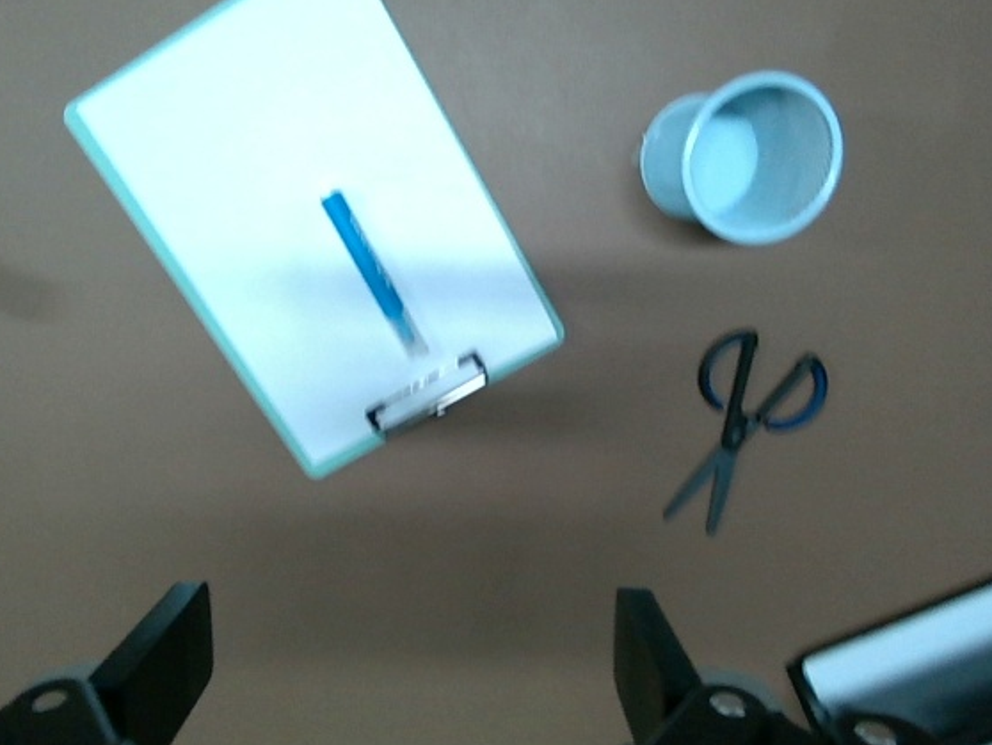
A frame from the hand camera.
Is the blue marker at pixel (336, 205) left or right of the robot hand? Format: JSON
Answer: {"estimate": "left"}
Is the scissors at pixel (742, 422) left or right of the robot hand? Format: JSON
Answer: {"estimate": "right"}
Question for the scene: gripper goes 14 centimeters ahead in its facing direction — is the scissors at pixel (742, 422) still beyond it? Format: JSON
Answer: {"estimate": true}
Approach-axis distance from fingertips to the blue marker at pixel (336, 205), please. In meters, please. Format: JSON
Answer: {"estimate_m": 0.318}
